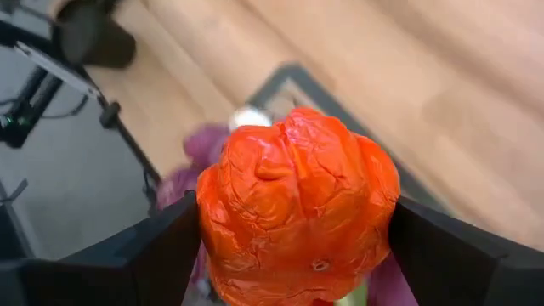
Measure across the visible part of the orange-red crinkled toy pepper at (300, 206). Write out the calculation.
Real size ≈ 6.8 cm
Endpoints: (200, 218), (398, 195)
Size in the image = √((398 − 200)² + (218 − 195)²) = 199 px
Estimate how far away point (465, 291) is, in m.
0.066
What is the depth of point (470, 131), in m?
0.343
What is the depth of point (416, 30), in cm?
36.8
